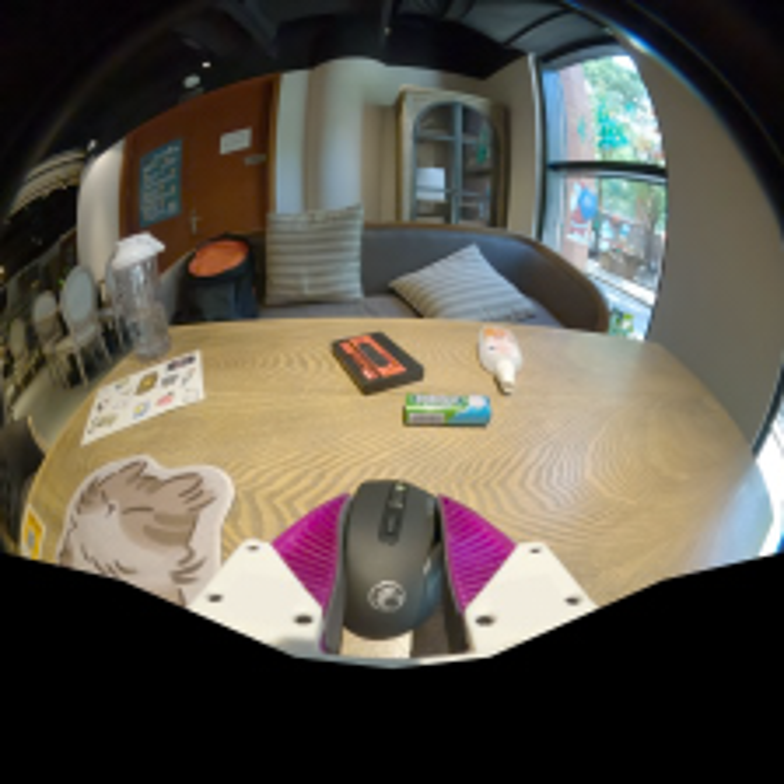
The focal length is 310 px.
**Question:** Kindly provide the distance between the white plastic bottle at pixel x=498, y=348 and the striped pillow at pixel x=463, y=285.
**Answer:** My estimate is 32.5 inches.

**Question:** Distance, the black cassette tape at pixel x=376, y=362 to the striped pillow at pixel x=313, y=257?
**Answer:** I'd say 39.1 inches.

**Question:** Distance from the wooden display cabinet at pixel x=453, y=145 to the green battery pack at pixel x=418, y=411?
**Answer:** ~93.6 inches

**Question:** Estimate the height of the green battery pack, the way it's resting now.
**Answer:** It's 0.9 inches tall.

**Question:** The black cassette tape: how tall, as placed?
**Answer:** It stands 0.7 inches high.

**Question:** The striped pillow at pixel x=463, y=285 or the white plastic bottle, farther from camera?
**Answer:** The striped pillow sits farther back.

